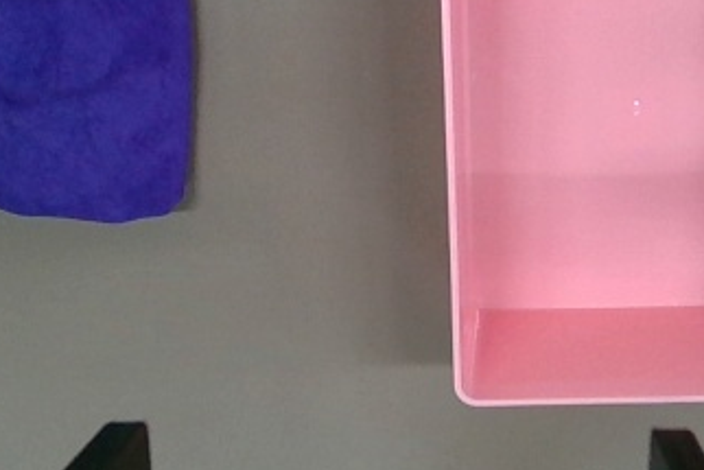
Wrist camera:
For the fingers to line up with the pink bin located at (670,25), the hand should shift 15 cm to the right.
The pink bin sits 54 cm from the camera.
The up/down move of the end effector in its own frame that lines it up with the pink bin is 9 cm up.
